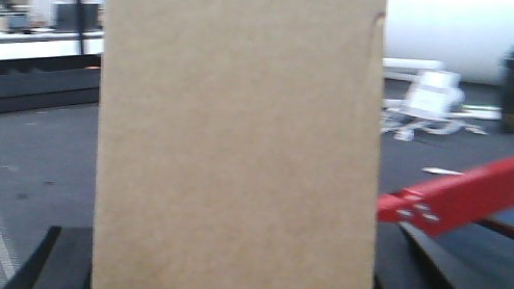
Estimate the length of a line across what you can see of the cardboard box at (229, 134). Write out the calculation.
True size: about 5.1 cm
Opposite edges: (99, 128), (379, 141)
Size in pixels = sqrt((379 - 99)^2 + (141 - 128)^2) = 280 px
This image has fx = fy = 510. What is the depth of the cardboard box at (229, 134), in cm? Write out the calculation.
Distance from the camera = focal length * true size / size in pixels = 510 * 5.1 / 280 = 9.3 cm
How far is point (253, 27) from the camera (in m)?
0.093
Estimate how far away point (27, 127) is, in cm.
119.2
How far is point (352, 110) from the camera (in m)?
0.093
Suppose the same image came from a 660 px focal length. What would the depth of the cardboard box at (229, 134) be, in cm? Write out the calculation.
Distance from the camera = focal length * true size / size in pixels = 660 * 5.1 / 280 = 12.0 cm
